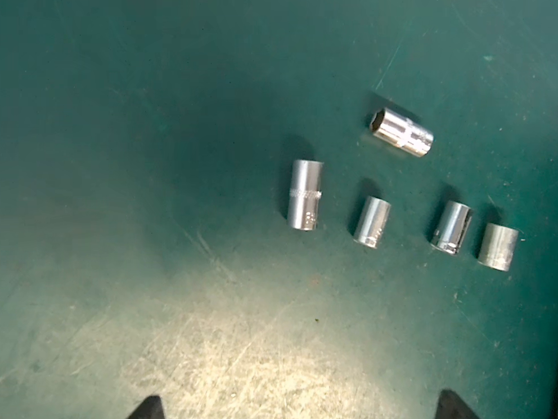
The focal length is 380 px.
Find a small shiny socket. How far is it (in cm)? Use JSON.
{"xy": [304, 194], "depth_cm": 14.5}
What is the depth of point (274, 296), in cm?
15.5
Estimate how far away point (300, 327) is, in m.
0.160
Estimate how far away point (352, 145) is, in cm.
15.9
